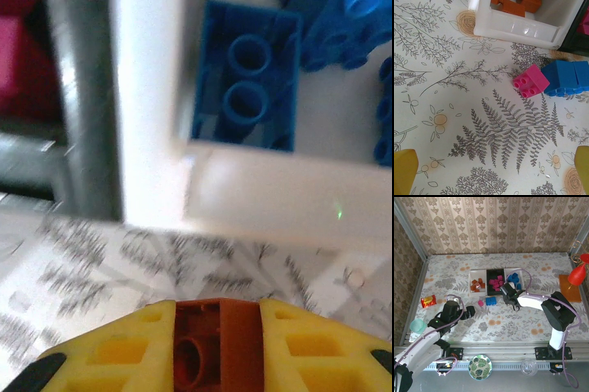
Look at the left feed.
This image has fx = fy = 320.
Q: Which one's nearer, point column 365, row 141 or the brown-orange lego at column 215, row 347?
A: The brown-orange lego at column 215, row 347.
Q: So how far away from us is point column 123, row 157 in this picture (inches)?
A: 2.6 in.
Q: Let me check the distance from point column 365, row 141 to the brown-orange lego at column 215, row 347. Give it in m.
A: 0.095 m.
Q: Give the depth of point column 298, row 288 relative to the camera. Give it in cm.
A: 11.6 cm.
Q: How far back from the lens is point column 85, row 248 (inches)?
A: 4.5 in.
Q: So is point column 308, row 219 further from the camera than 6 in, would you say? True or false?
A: False.
